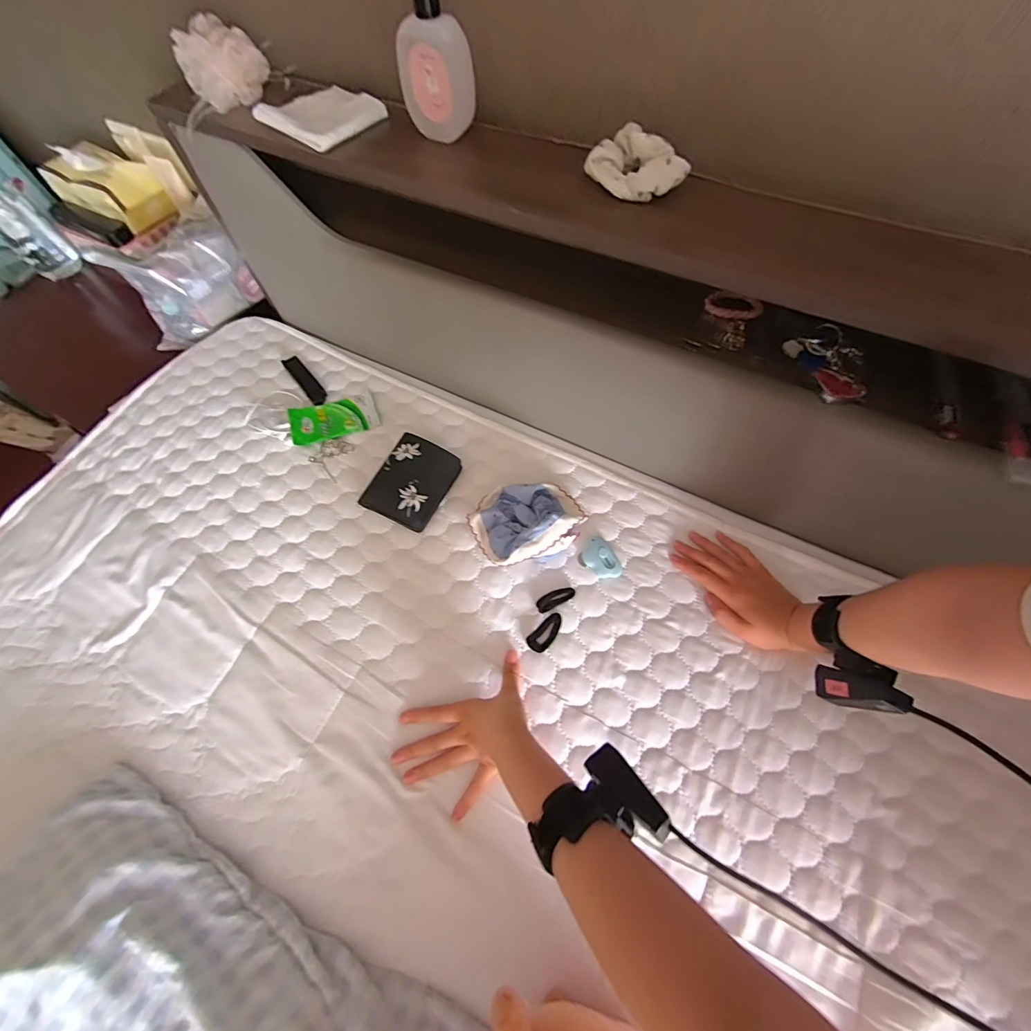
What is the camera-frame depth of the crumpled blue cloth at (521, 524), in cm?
53.5
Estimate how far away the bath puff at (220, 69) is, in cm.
50.4
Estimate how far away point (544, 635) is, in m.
0.503
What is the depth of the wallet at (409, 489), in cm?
57.6
